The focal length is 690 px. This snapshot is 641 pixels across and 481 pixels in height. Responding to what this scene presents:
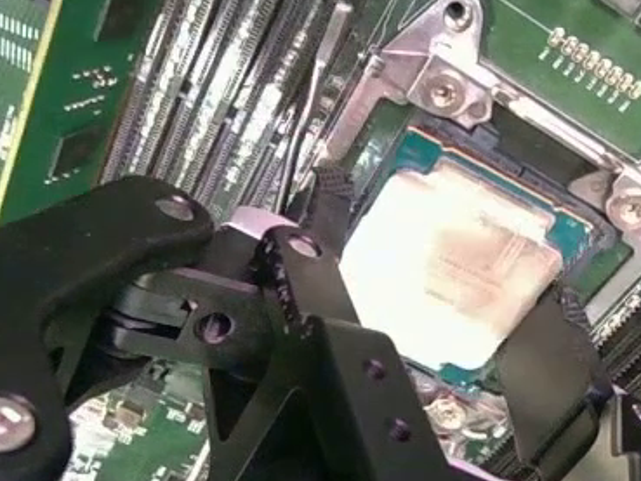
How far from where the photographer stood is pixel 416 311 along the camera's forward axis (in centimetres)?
15.0

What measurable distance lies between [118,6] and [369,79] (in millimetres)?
47

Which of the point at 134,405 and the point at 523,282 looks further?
the point at 134,405

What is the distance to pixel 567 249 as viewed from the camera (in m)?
0.14

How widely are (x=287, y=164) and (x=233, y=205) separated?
1.7 cm

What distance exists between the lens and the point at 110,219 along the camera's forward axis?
0.10 m

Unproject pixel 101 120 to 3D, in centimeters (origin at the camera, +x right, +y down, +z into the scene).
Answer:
(-4.3, -2.3, 14.3)

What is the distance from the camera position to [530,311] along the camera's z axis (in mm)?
146

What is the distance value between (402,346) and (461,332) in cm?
1.4

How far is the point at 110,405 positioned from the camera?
0.20 metres

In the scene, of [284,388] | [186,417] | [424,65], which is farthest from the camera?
[186,417]

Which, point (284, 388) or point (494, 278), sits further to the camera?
point (494, 278)

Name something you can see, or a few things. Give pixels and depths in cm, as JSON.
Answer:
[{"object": "green card", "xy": [85, 63], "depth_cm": 12.6}, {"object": "cpu", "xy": [440, 261], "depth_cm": 14.2}]

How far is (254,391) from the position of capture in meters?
0.11

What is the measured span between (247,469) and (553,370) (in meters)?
0.07

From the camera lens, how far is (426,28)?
0.436ft

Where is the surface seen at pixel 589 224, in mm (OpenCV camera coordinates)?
(57, -3, 141)

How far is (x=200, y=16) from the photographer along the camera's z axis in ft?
0.46
